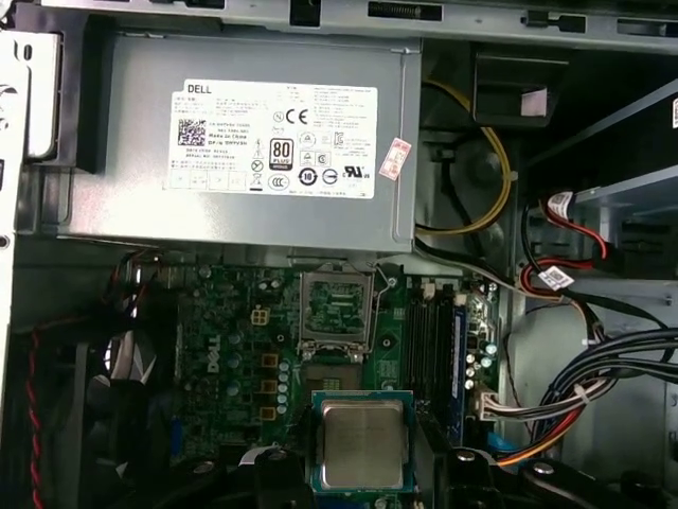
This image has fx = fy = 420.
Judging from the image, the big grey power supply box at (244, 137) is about 11.7 cm long.
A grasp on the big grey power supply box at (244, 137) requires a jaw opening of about 8.1 cm.
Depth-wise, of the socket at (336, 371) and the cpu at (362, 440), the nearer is the cpu.
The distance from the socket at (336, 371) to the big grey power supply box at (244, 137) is 19.4 cm.
